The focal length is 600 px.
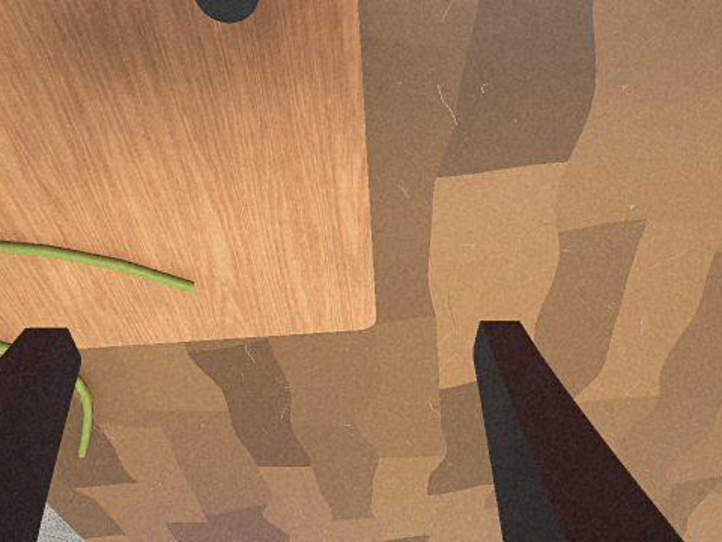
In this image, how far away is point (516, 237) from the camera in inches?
11.84

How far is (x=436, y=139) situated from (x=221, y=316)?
15.6 cm

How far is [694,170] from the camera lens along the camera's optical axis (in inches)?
10.90

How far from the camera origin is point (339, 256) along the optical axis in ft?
0.995

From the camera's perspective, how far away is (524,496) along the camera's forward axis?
0.086 m

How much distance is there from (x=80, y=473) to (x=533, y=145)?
1.333 ft

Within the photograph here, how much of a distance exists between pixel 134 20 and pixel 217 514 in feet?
1.399

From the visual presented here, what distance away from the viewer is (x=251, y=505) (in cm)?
50.5

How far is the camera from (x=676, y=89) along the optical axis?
247 mm

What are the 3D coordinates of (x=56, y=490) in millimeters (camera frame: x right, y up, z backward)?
(-244, -175, -472)

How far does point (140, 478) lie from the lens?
1.520 feet

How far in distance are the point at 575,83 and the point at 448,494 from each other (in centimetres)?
36.9

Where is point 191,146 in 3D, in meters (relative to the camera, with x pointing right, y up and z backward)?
(-0.072, 0.053, -0.254)

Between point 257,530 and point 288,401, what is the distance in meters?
0.214

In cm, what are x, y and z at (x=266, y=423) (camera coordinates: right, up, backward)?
(-6.5, -10.6, -41.4)

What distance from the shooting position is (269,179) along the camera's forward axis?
26.8cm

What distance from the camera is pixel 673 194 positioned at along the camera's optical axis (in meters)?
0.286
